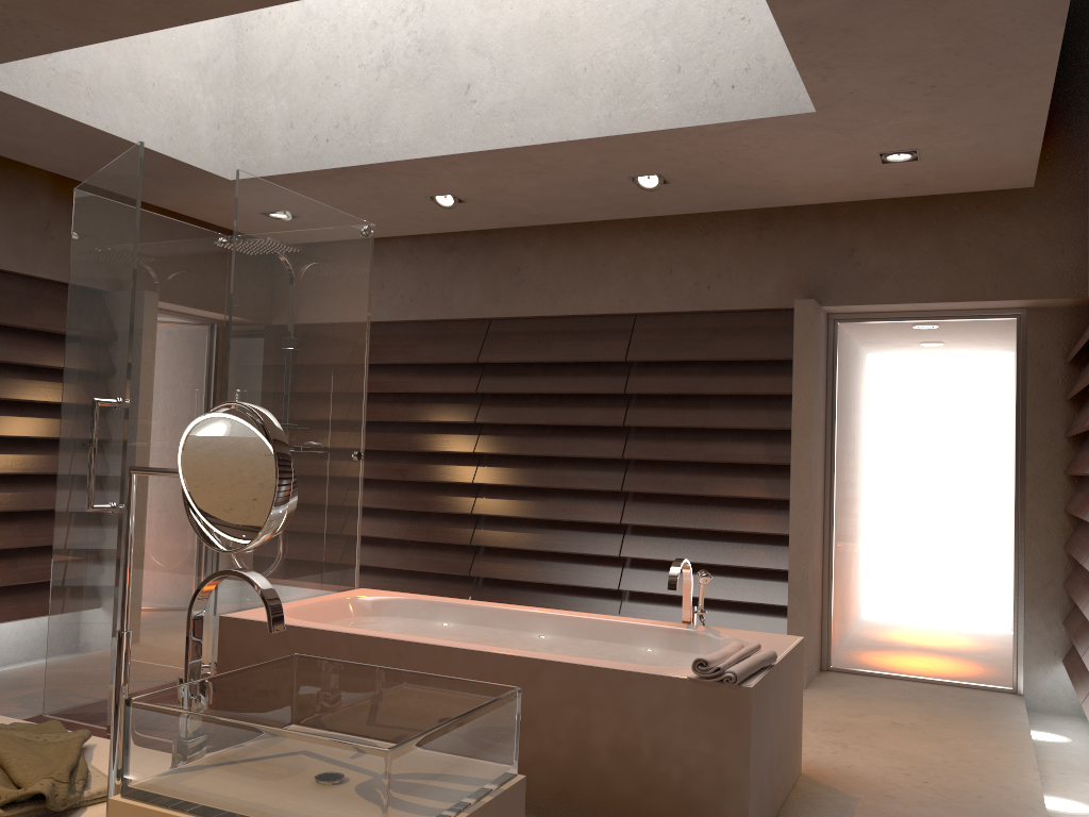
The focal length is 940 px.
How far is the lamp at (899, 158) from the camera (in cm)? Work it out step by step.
Edge pixels: (879, 158), (919, 155)
Real size ≈ 17.4 cm
Size in the image = √((919 - 879)² + (158 - 155)²) = 40 px
Depth = focal length × real size / size in the image = 940 × 17.4 / 40 = 408.9 cm
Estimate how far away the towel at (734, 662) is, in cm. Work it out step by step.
Edge pixels: (703, 679), (771, 649)
Real size ≈ 22.7 cm
Size in the image = √((771 - 703)² + (679 - 649)²) = 74 px
Depth = focal length × real size / size in the image = 940 × 22.7 / 74 = 288.4 cm
